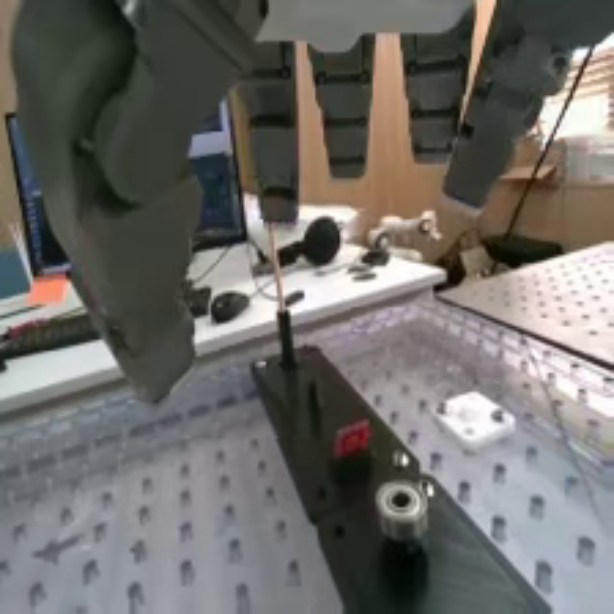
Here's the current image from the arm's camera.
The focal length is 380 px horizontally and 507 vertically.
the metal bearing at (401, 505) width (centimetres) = 2.0
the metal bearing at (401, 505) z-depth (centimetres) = 17.6
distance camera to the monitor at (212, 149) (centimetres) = 99.5
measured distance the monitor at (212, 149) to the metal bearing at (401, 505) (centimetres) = 95.5
